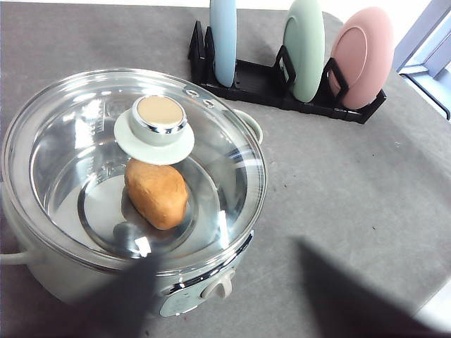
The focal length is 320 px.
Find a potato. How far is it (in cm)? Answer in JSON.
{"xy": [156, 186], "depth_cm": 33.5}
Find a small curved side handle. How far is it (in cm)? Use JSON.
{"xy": [244, 116], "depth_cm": 42.4}
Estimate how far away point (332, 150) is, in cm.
64.7
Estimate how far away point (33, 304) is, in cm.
32.6
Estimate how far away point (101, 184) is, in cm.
38.9
